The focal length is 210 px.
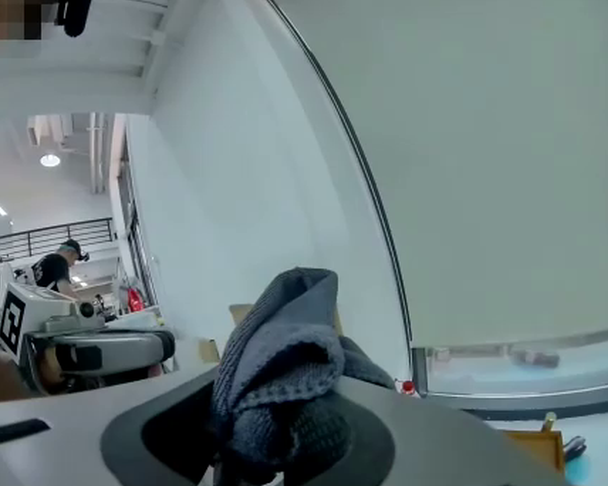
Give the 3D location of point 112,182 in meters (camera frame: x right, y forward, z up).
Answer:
(-4.926, 4.189, 1.750)

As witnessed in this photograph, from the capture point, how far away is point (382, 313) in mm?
609

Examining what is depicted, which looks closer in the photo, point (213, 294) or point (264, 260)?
point (264, 260)

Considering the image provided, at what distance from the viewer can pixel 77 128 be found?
2.844 meters

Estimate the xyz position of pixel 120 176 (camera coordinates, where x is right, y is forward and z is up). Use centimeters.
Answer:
(-476.2, 429.2, 190.7)

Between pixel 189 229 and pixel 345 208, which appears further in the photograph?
pixel 189 229

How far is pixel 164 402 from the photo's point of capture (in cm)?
5.0

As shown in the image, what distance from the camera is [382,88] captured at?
2.070 feet

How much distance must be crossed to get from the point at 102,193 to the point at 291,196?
7.020 metres

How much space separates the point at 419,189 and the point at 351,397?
0.683 meters

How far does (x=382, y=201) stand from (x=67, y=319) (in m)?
0.790

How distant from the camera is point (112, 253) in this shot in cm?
472.1

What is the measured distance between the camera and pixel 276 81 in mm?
619

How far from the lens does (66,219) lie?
3.733 m

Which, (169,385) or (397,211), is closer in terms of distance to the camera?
(169,385)

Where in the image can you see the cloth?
[280, 373]

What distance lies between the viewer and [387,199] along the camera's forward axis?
0.697 meters

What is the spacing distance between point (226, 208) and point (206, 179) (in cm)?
23.2
